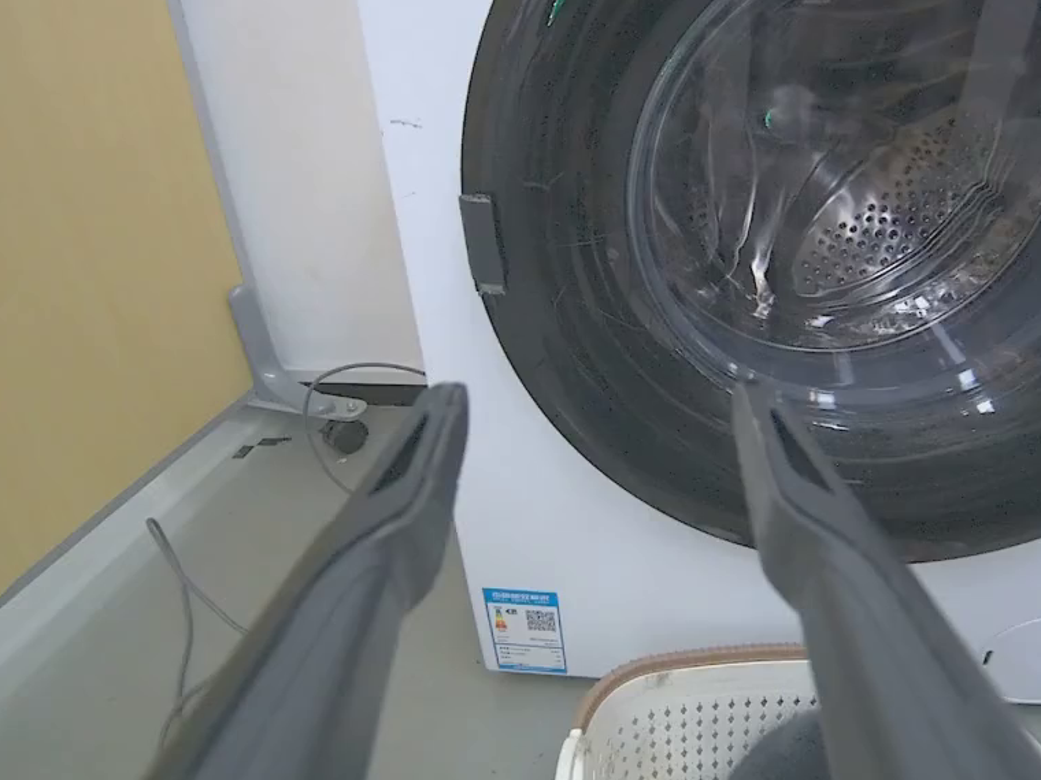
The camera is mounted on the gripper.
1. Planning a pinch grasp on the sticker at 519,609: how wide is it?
6.9 centimeters
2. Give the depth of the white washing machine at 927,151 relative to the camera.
41.4 centimeters
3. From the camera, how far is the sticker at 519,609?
60.0 centimeters
